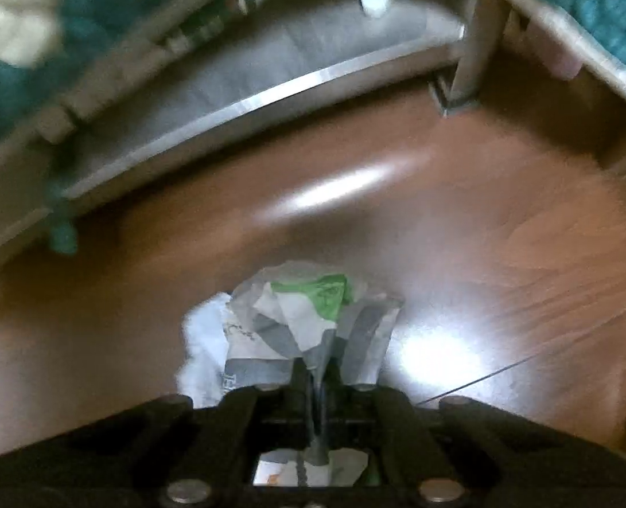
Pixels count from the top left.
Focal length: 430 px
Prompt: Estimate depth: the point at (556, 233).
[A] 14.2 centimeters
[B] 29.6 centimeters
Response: [B] 29.6 centimeters

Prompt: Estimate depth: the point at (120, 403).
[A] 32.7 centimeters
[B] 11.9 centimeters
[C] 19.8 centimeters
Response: [A] 32.7 centimeters

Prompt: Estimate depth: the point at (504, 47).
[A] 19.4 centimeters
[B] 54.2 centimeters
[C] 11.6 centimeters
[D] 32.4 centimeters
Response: [D] 32.4 centimeters

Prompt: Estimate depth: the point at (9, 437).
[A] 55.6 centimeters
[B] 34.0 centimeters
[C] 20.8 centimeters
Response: [B] 34.0 centimeters

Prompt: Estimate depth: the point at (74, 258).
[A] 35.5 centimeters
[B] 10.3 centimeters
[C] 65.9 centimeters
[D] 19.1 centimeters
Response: [A] 35.5 centimeters

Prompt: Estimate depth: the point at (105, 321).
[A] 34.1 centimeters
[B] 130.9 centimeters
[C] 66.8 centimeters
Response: [A] 34.1 centimeters

